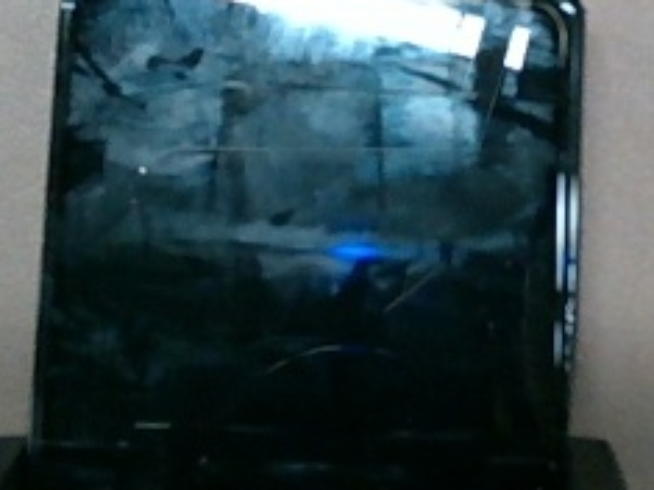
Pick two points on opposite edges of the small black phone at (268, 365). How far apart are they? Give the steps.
True size ≈ 7.0 cm
Endpoints: (38, 353), (569, 382)
Size in the image = √((569 − 38)² + (382 − 353)²) = 532 px
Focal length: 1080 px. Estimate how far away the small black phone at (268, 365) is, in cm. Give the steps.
Distance from the camera = focal length × true size / size in the image = 1080 × 7.0 / 532 = 14.2 cm
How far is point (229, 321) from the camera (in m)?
0.142
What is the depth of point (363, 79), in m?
0.145
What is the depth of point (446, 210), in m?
0.143
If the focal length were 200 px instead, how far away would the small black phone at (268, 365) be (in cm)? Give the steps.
Distance from the camera = focal length × true size / size in the image = 200 × 7.0 / 532 = 2.6 cm
